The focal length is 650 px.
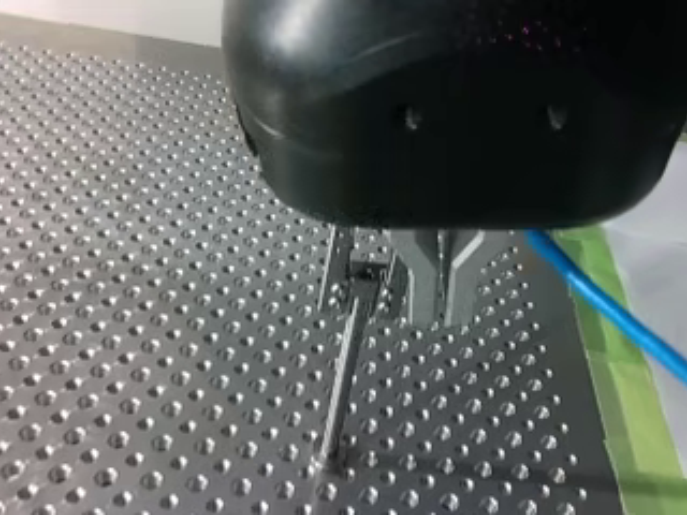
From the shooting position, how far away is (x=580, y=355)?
40.4 centimetres

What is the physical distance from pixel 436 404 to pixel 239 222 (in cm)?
19.1

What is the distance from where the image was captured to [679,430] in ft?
1.21

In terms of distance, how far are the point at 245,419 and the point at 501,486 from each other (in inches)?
5.32

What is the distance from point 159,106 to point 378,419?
35.4 cm

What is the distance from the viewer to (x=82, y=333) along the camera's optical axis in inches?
14.44

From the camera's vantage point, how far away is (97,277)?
40.1cm

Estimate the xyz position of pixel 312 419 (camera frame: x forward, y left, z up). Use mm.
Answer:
(340, 16, -85)

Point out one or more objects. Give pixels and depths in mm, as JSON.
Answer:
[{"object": "clip", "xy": [361, 282], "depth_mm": 245}, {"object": "post", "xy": [346, 363], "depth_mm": 276}]

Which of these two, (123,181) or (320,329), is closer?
(320,329)

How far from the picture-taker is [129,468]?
308mm

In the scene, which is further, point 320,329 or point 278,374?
point 320,329

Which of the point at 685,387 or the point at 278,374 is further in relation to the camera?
the point at 685,387

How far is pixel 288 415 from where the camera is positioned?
1.123 ft

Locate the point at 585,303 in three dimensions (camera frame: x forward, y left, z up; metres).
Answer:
(0.444, -0.168, -0.032)

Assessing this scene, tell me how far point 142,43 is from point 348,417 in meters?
0.47

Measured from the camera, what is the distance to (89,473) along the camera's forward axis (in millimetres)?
304

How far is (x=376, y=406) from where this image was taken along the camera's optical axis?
13.85 inches
